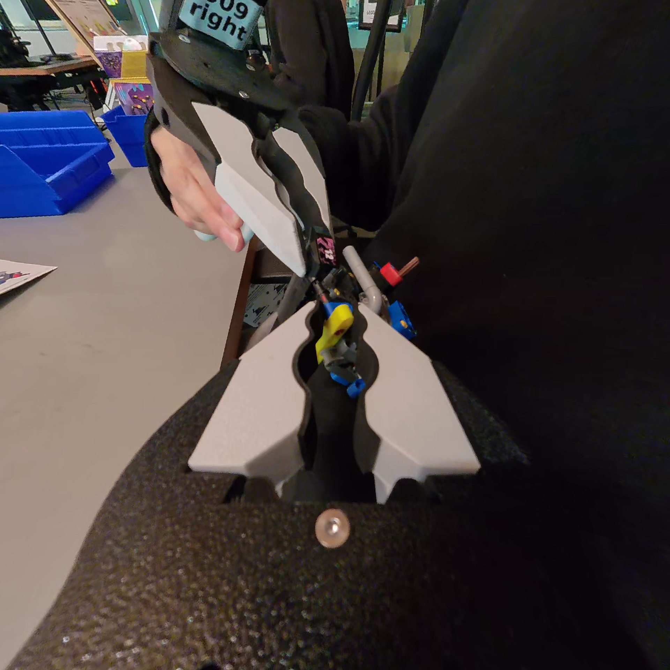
(1) what's the real distance the grey table located at (109, 326) to the grey bent tube located at (366, 281)
A) 50 cm
B) 17 cm
C) 10 cm
D) 29 cm
Solution: D
(2) Checking: how far is the grey bent tube located at (366, 281) from my camera right now?
A) 16 cm
B) 32 cm
Solution: A
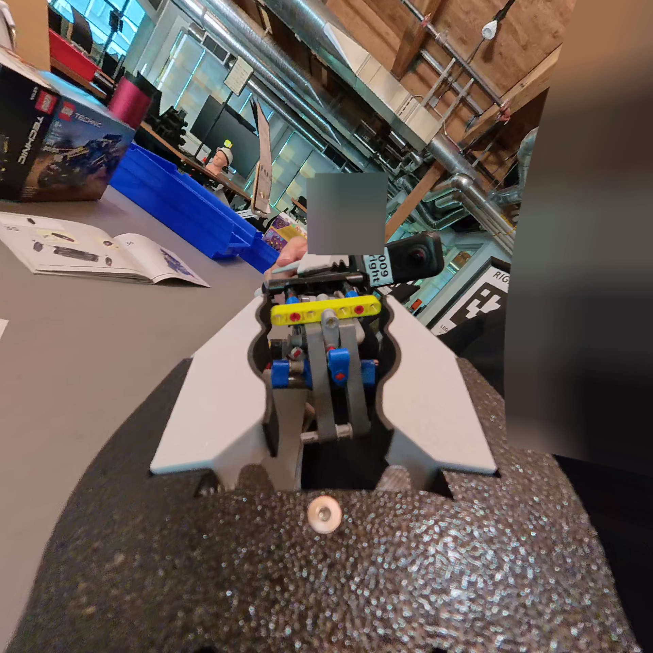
(3) what's the real distance the grey table located at (88, 353) to the toy-set box located at (53, 141)
A) 18 cm
B) 11 cm
C) 7 cm
D) 29 cm
Solution: D
(4) Checking: how far is the grey table located at (88, 353) from my camera right now?
A) 9 cm
B) 15 cm
C) 24 cm
D) 6 cm
Solution: C
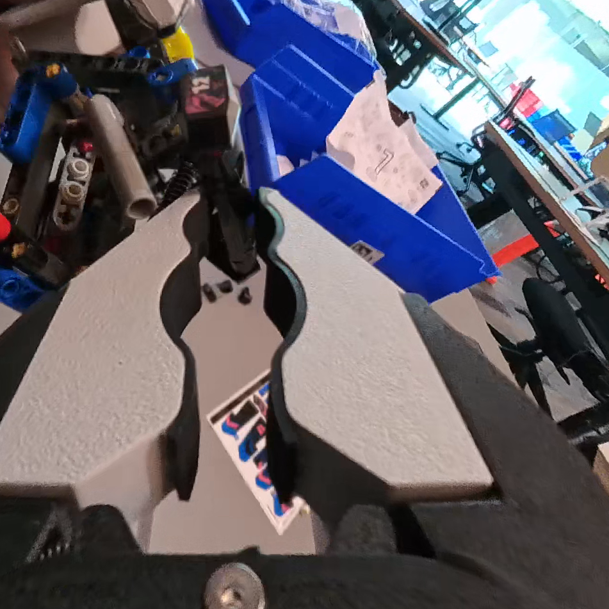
(5) what's the real distance the spot at pixel (184, 257) to the sticker sheet located at (250, 447)
A) 124 cm
B) 57 cm
C) 26 cm
D) 270 cm
Solution: C
(6) Checking: how far is the sticker sheet located at (250, 447) from my camera right now?
A) 58 cm
B) 164 cm
C) 34 cm
D) 97 cm
Solution: C
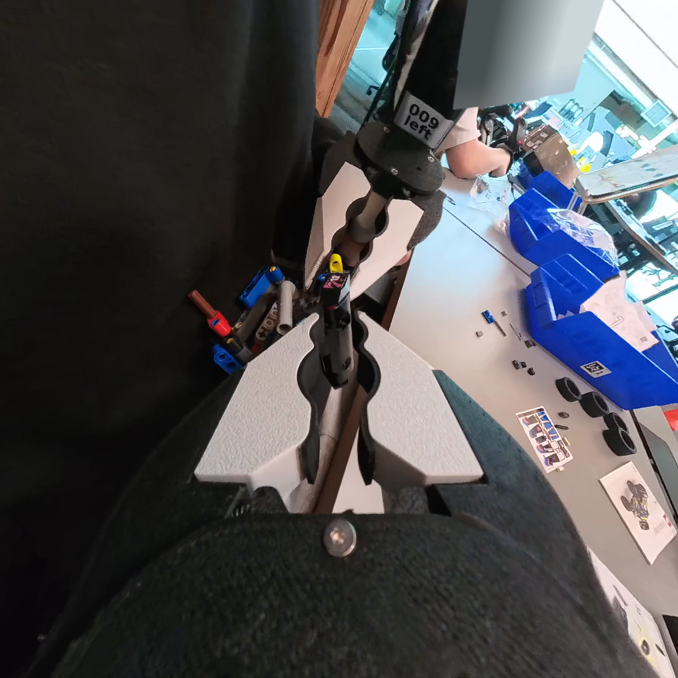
(7) what's the real distance the leaflet located at (638, 502) to the spot at pixel (590, 132)
A) 968 cm
B) 575 cm
Solution: B
(8) Checking: how far is the sticker sheet located at (545, 438) from my camera right now?
A) 71 cm
B) 41 cm
Solution: B
